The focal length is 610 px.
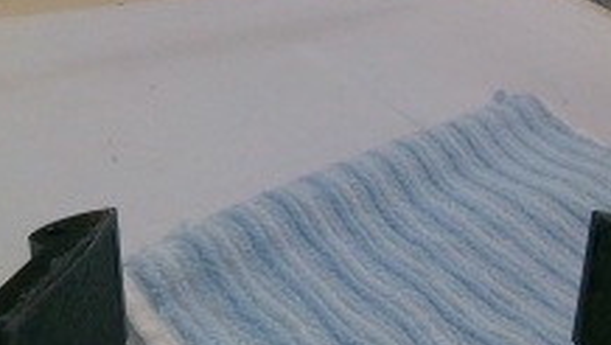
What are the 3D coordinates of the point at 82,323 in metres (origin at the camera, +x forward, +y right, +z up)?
(0.081, -0.030, -0.021)

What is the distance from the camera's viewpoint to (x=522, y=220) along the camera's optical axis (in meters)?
0.267

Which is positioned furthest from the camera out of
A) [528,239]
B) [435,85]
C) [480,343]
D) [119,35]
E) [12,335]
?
[435,85]

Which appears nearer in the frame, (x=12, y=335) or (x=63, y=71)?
(x=12, y=335)

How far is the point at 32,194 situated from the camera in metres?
0.217

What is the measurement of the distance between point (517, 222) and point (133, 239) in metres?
0.161

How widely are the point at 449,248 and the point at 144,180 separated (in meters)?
0.123

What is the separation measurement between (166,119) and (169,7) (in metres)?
0.128

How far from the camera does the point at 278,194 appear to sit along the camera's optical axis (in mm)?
240

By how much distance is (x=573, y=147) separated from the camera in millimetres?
333

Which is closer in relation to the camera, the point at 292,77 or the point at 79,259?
the point at 79,259

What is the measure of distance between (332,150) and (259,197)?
0.057 metres

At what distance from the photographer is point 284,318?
19.4 centimetres

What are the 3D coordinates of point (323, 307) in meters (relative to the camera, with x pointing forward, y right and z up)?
(0.202, 0.006, -0.045)

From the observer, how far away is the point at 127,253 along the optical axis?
0.203m

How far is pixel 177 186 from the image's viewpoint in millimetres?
237

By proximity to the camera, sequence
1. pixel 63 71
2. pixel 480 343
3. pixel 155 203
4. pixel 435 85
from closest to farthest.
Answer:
1. pixel 480 343
2. pixel 155 203
3. pixel 63 71
4. pixel 435 85

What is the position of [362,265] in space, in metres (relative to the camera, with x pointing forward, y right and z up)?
(0.223, 0.021, -0.034)

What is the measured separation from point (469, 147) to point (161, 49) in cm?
16.8

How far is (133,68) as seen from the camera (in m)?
0.305

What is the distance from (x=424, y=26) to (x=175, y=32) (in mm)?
182

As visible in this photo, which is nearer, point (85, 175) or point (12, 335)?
point (12, 335)

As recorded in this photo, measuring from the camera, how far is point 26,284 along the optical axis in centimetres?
7.1
